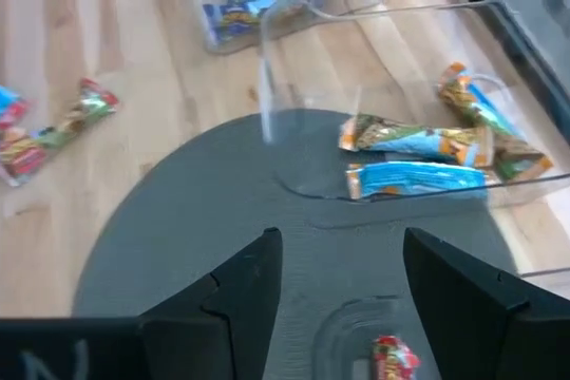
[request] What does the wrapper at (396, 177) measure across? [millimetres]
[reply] 28 millimetres
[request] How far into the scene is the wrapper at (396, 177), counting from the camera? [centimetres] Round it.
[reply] 29 centimetres
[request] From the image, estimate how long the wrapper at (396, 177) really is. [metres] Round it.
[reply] 0.12 metres
